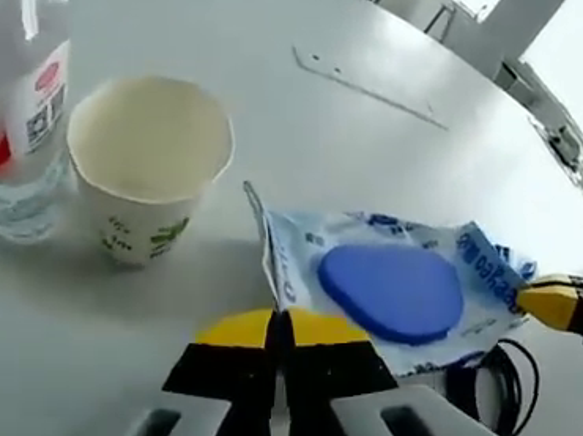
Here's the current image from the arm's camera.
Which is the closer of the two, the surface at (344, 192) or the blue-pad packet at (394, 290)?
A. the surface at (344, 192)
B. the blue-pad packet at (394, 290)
B.
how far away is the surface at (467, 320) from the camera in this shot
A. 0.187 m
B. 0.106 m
A.
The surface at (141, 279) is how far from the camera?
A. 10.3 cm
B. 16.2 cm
B.
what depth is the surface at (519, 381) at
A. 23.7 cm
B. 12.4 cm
A.
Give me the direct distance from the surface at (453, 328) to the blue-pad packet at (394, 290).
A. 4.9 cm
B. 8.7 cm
A.
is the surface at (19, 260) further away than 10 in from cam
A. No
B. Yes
A.
